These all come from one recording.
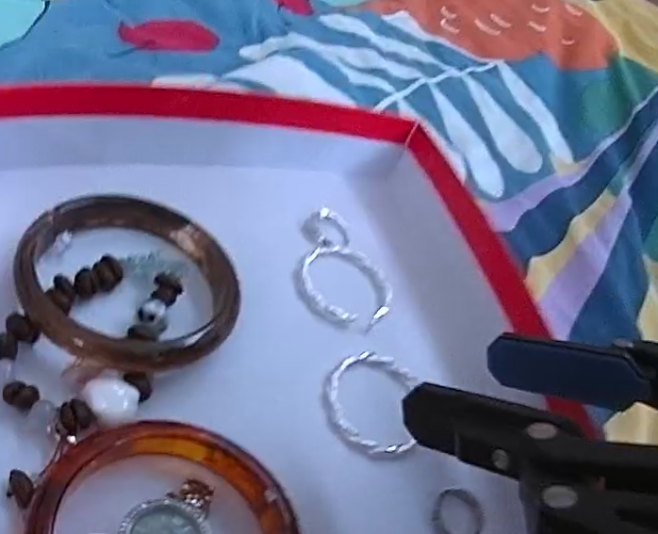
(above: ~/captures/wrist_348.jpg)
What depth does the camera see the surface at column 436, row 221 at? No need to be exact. 26 centimetres
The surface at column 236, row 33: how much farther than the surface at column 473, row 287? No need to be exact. 12 centimetres
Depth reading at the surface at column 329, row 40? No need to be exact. 40 centimetres
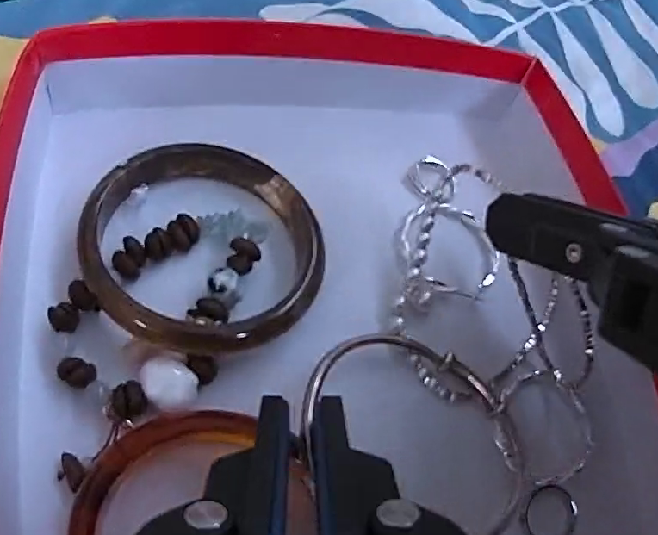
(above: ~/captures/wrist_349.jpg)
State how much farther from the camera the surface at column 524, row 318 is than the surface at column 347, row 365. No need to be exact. 2 centimetres
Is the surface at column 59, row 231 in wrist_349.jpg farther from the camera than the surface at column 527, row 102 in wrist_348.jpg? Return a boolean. false
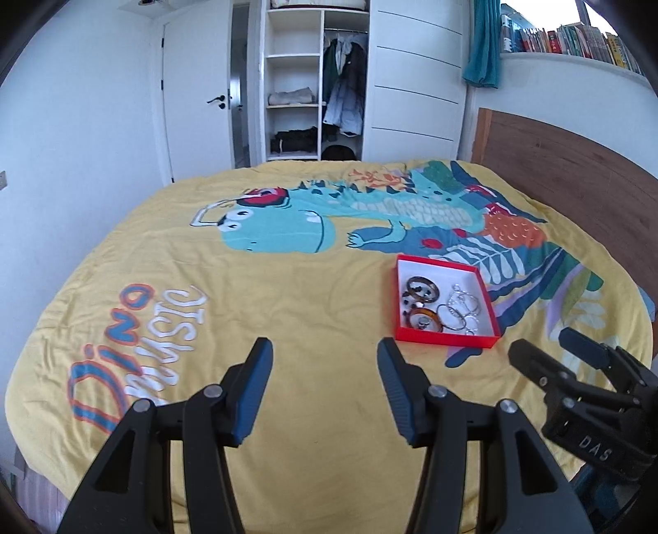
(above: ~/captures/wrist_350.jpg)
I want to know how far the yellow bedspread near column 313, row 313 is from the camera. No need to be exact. 46 centimetres
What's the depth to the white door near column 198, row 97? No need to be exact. 143 centimetres
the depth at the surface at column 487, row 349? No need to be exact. 39 centimetres
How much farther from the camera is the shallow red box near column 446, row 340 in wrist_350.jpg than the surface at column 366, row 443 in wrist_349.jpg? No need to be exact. 25 centimetres
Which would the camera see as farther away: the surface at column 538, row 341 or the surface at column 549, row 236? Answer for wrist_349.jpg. the surface at column 538, row 341
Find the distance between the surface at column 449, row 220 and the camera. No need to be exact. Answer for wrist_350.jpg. 77 centimetres
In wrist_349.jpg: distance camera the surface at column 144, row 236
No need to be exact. 15 centimetres
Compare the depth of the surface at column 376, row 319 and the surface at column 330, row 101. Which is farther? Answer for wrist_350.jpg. the surface at column 330, row 101
